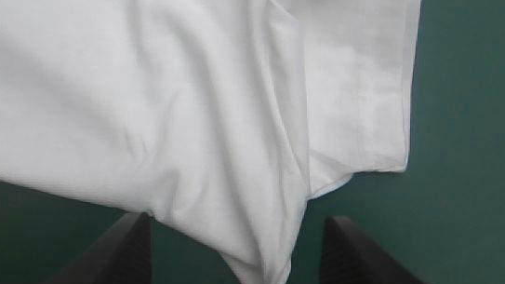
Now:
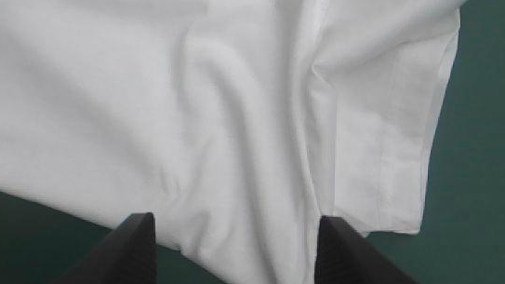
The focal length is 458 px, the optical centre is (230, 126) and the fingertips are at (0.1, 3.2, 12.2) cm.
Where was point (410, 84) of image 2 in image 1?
[381, 7]
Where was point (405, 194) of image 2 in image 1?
[387, 129]
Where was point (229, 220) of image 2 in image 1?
[200, 177]
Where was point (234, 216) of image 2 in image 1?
[206, 172]
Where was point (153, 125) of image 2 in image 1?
[113, 85]
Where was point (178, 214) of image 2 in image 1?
[146, 177]
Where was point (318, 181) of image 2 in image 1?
[289, 121]
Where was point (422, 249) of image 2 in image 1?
[410, 186]
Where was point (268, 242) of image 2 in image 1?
[242, 194]
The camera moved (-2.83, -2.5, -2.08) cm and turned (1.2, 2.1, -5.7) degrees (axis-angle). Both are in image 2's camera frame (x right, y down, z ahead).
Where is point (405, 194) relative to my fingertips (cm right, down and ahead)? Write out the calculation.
Match in image 1: (387, 129)
Lens distortion: small
Without the rotation = (387, 129) rotated by (-1.2, -2.1, 5.7) degrees = (367, 153)
Disparity in y = 153 - 194 = -41 px
Pixels from centre = 153 - 126 = 27 px
Depth = (focal length * move down - pixels from centre * move ahead) / disparity = (458 * (-2.5) - 27 * (-2.08)) / (-41) = (-1145 - (-56.16)) / (-41) = -1088.84 / (-41) = 26.6 cm
Right of the camera = (x - centre x) * depth / focal length = (405 - 230) * 26.6 / 458 = 10.2 cm
Down from the camera = (y - centre y) * depth / focal length = (194 - 126) * 26.6 / 458 = 3.9 cm
Offset = (right, down, depth) - fingertips = (10.2, 3.9, 26.6) - (0.1, 3.2, 12.2) = (10.1, 0.7, 14.4) cm
Would the fingertips close on that exact spot? no
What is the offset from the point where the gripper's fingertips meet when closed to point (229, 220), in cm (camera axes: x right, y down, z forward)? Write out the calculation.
Match in image 1: (200, 177)
Lens distortion: small
Without the rotation = (200, 177) rotated by (-1.2, -2.1, 5.7) degrees = (178, 183)
Disparity in x = 178 - 229 = -51 px
Pixels from centre = 178 - 230 = -52 px
Depth = (focal length * move right - pixels from centre * move ahead) / disparity = (458 * (-2.83) - (-52) * (-2.08)) / (-51) = (-1296.14 - 108.16) / (-51) = -1404.3 / (-51) = 27.5 cm
Right of the camera = (x - centre x) * depth / focal length = (229 - 230) * 27.5 / 458 = -0.1 cm
Down from the camera = (y - centre y) * depth / focal length = (220 - 126) * 27.5 / 458 = 5.6 cm
Offset = (right, down, depth) - fingertips = (-0.1, 5.6, 27.5) - (0.1, 3.2, 12.2) = (-0.2, 2.4, 15.3) cm
Would the fingertips close on that exact spot? no
